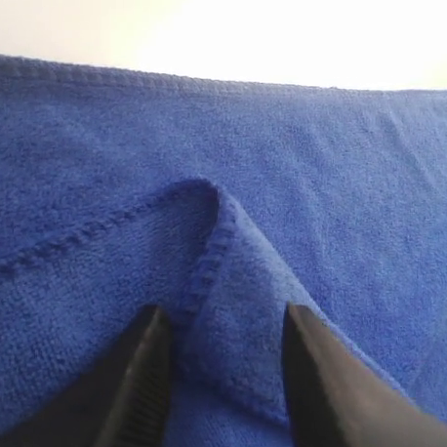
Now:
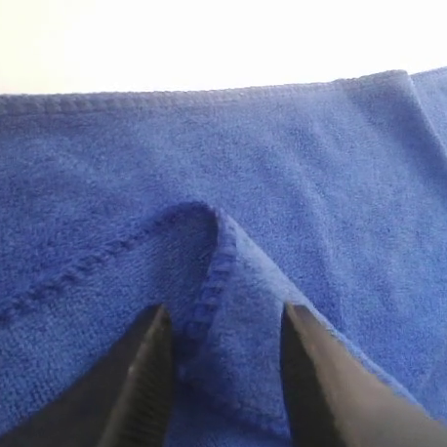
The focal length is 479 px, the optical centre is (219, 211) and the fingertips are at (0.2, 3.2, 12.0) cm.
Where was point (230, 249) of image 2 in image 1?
[230, 225]
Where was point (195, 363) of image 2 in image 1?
[190, 336]
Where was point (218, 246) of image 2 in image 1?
[217, 222]
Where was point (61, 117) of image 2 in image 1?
[72, 87]
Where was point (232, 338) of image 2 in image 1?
[227, 313]
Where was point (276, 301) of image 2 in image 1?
[272, 281]
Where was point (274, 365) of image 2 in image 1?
[268, 346]
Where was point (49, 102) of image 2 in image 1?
[62, 71]
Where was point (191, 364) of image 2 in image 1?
[186, 337]
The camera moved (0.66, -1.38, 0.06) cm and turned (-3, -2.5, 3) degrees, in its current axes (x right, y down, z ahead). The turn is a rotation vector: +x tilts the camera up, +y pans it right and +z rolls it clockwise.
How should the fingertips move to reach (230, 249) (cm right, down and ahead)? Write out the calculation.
Same point in image 1: (230, 225)
Lens distortion: small
Corrected for the turn = (230, 225) rotated by (3, 2.5, -3) degrees = (251, 199)
Disparity in y = 199 - 249 = -50 px
Pixels from centre = 199 - 211 = -12 px
Depth = (focal length * move down - pixels from centre * move ahead) / disparity = (479 * (-1.38) - (-12) * 0.06) / (-50) = (-661.02 - (-0.72)) / (-50) = -660.3 / (-50) = 13.2 cm
Right of the camera = (x - centre x) * depth / focal length = (230 - 219) * 13.2 / 479 = 0.3 cm
Down from the camera = (y - centre y) * depth / focal length = (249 - 211) * 13.2 / 479 = 1.0 cm
Offset = (right, down, depth) - fingertips = (0.3, 1.0, 13.2) - (0.2, 3.2, 12.0) = (0.1, -2.2, 1.2) cm
If I closed now, would that point be between the fingertips? no
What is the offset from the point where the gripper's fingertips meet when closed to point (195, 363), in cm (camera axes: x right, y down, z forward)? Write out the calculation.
Same point in image 1: (190, 336)
Lens distortion: small
Corrected for the turn = (190, 336) rotated by (3, 2.5, -3) degrees = (217, 310)
Disparity in y = 310 - 363 = -53 px
Pixels from centre = 310 - 211 = 99 px
Depth = (focal length * move down - pixels from centre * move ahead) / disparity = (479 * (-1.38) - 99 * 0.06) / (-53) = (-661.02 - 5.94) / (-53) = -666.96 / (-53) = 12.6 cm
Right of the camera = (x - centre x) * depth / focal length = (195 - 219) * 12.6 / 479 = -0.6 cm
Down from the camera = (y - centre y) * depth / focal length = (363 - 211) * 12.6 / 479 = 4.0 cm
Offset = (right, down, depth) - fingertips = (-0.6, 4.0, 12.6) - (0.2, 3.2, 12.0) = (-0.8, 0.8, 0.6) cm
If I closed now, would that point be between the fingertips? yes
